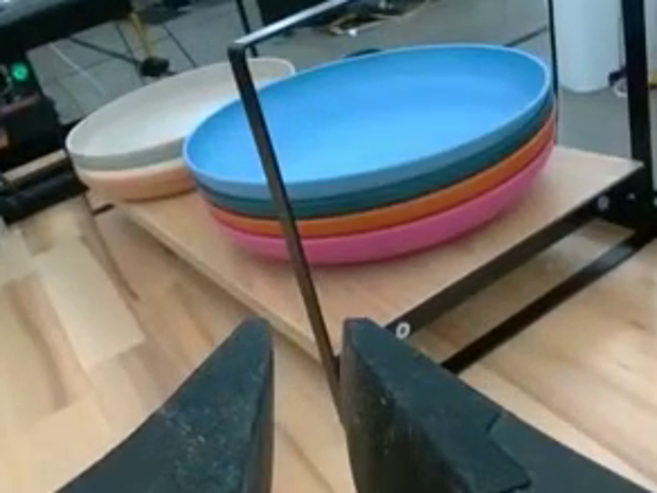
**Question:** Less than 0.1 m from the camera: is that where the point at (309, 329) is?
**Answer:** No.

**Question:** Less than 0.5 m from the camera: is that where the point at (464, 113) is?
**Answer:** Yes.

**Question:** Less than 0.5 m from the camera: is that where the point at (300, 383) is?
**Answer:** Yes.

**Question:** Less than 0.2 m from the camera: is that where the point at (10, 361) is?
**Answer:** No.

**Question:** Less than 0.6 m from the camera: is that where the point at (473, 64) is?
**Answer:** Yes.

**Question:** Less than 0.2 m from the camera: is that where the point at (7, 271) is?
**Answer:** No.

